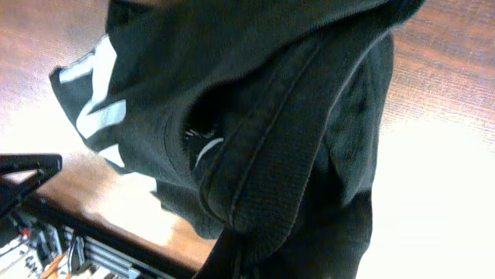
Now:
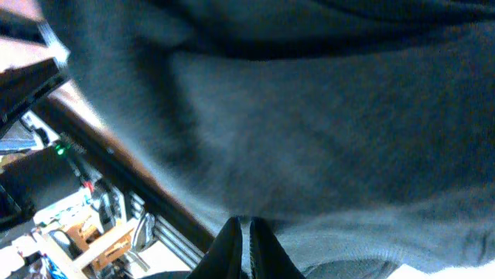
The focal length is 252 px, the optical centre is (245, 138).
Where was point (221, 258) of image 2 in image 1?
on the gripper
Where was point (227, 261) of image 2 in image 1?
on the gripper
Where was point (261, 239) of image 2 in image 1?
on the gripper
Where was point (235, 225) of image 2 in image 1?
on the gripper
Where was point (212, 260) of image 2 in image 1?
on the gripper
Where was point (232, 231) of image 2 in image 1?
on the gripper
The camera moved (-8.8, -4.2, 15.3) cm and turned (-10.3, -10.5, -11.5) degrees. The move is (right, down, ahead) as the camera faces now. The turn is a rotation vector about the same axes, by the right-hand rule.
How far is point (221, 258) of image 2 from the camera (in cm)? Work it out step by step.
Same point in image 1: it moves with the camera, so can't triangulate
Depth ≈ 6.2 cm
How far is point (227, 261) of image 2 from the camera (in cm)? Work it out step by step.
Same point in image 1: it moves with the camera, so can't triangulate
Depth ≈ 6.2 cm
